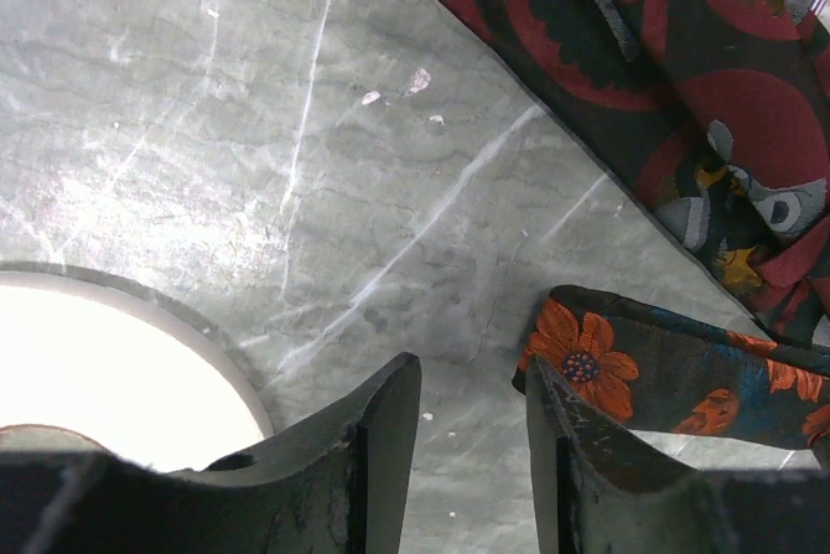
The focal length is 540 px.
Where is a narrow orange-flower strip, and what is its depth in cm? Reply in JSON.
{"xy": [597, 368], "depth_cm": 15.8}
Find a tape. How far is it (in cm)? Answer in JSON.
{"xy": [91, 366], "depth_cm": 14.0}
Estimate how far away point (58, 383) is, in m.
0.139
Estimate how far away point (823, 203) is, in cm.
15.3
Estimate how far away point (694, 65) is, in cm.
12.7
